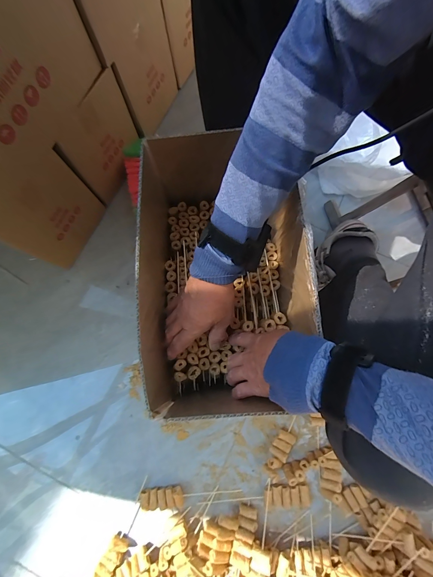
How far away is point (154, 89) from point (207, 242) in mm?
597

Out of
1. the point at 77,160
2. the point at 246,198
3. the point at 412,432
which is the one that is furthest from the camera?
the point at 77,160

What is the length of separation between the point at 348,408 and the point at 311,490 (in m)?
0.489

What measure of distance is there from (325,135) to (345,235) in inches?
13.13

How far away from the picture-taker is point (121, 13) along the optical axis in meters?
0.510

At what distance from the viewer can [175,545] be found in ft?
1.714

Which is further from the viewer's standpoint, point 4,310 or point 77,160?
point 4,310

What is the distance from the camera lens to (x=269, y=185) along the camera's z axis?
0.276 meters

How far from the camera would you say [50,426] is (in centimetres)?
60.0

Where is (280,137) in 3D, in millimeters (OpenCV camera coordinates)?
(60, -141, 249)

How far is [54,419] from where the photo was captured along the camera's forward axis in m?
0.603

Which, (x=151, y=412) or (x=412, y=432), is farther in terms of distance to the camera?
(x=151, y=412)

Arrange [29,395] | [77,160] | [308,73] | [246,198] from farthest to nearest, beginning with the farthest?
[29,395] → [77,160] → [246,198] → [308,73]

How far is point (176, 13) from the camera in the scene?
62.3 cm

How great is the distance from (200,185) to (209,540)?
0.688 metres

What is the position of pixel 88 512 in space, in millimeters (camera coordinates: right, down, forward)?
(-274, 480, 570)

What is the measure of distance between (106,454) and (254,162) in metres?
0.652

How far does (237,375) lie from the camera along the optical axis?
1.169 feet

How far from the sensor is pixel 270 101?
238 mm

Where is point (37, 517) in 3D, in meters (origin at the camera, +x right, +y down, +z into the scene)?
(-0.386, 0.493, 0.573)

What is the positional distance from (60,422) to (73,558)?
27.0 centimetres

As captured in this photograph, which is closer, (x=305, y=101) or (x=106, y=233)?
(x=305, y=101)

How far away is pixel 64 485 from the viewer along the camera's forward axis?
0.581 m
